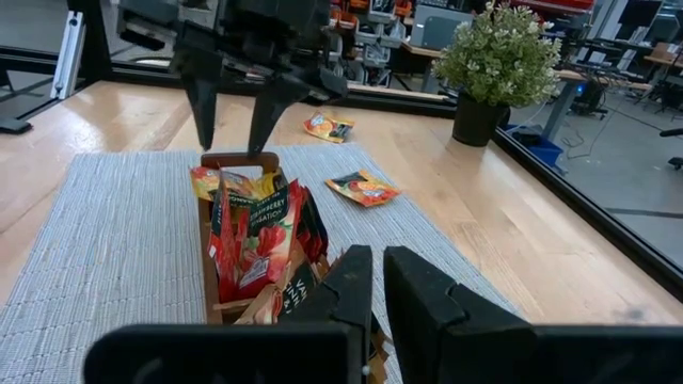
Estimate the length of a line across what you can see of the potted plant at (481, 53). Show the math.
Actual span ≈ 15.9 cm
Opposite edges: (459, 24), (521, 106)
Span in pixels = √((521 − 459)² + (106 − 24)²) = 103 px
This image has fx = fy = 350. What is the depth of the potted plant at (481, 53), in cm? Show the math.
Depth = focal length × actual span / span in pixels = 350 × 15.9 / 103 = 54.0 cm
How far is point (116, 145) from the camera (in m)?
0.424
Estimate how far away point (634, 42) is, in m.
3.655
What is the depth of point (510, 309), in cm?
29.3
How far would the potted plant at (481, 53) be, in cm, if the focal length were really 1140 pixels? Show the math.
Depth = focal length × actual span / span in pixels = 1140 × 15.9 / 103 = 176.0 cm
